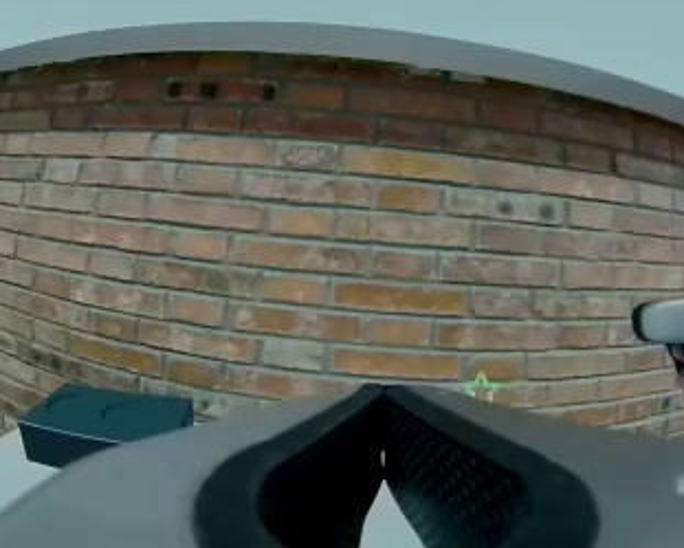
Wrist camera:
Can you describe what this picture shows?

A gripper points toward a wall of reddish and tan bricks, with a dark blue box on the left, a small green star outline near the gripper, and part of a pale object at the right edge.

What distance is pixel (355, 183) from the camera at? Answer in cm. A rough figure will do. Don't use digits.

Fifty-five centimetres.

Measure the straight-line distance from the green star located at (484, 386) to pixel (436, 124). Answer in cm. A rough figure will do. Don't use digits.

Forty-nine centimetres.

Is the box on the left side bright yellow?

No, the box on the left is dark blue.

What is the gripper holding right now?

Nothing that can be seen.

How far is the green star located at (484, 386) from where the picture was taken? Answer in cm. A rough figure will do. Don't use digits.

Fifty-seven centimetres.

